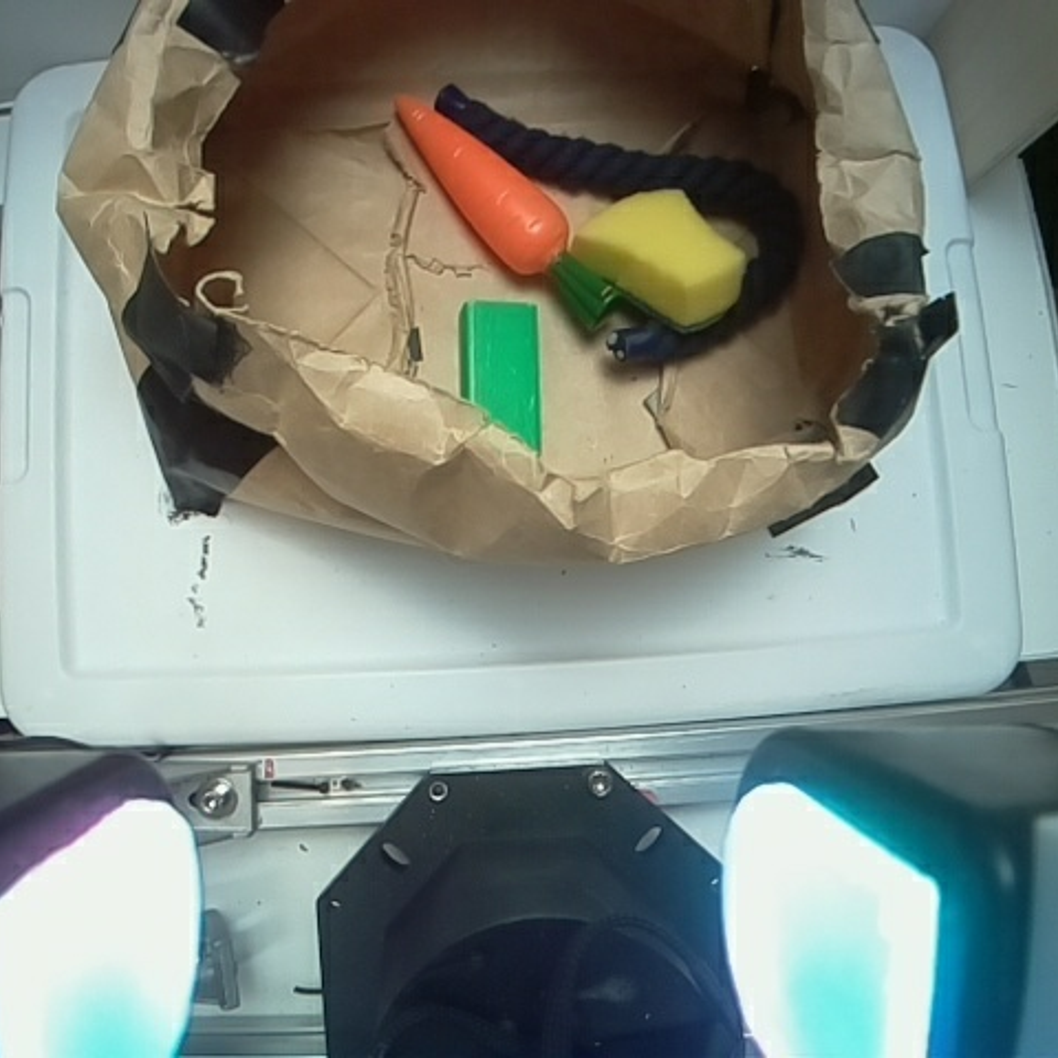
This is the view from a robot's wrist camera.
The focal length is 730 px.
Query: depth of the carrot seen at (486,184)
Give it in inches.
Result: 11.1 in
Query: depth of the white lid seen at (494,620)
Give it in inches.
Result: 11.4 in
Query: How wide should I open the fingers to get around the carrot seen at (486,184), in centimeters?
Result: 2.6 cm
